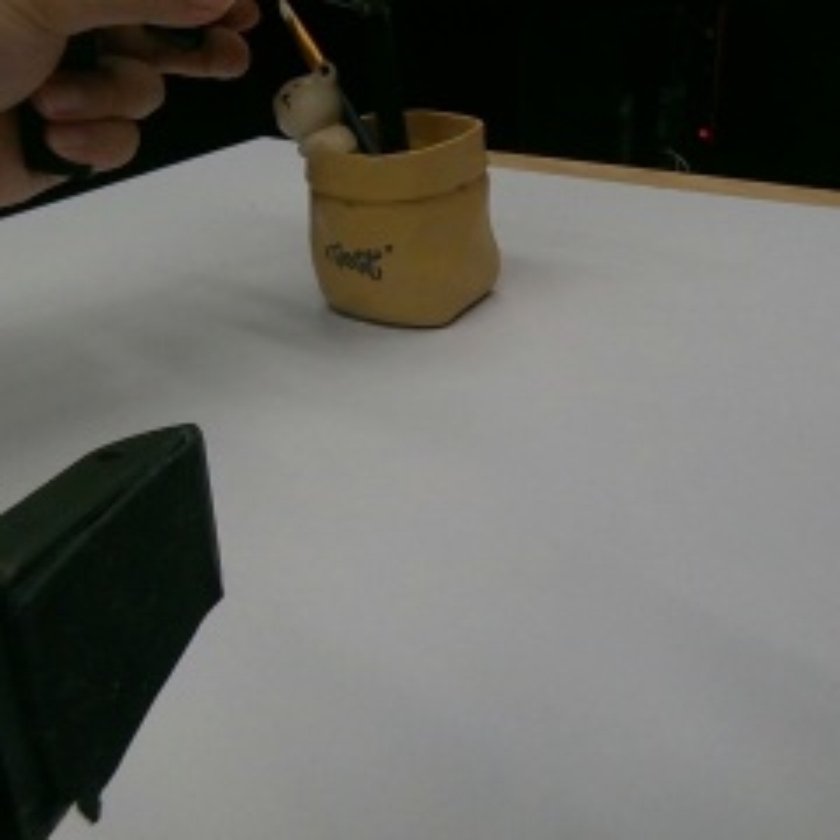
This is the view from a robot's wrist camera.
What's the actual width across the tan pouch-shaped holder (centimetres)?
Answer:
7.5 cm
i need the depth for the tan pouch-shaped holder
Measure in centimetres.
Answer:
31.5 cm
